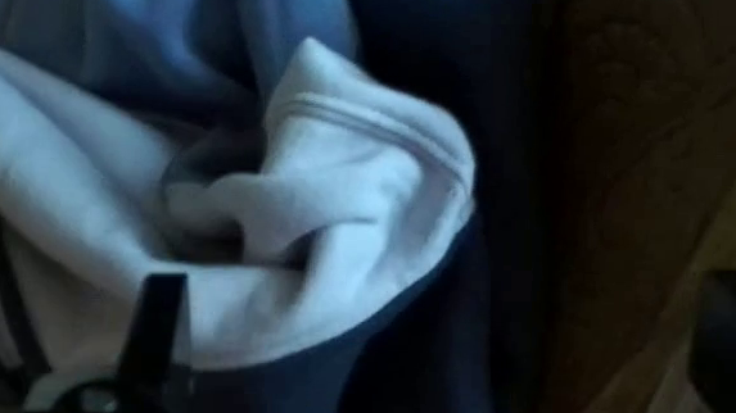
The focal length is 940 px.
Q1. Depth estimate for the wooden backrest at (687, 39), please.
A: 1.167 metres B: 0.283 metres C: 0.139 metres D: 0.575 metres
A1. B: 0.283 metres

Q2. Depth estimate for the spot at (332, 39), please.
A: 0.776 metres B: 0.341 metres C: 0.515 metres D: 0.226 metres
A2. B: 0.341 metres

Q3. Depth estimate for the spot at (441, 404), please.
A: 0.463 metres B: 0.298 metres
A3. B: 0.298 metres

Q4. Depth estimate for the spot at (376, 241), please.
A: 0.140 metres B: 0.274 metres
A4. B: 0.274 metres

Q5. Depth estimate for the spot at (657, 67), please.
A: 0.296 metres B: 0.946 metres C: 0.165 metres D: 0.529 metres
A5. A: 0.296 metres

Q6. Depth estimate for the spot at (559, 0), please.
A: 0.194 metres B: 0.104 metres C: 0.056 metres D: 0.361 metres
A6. D: 0.361 metres

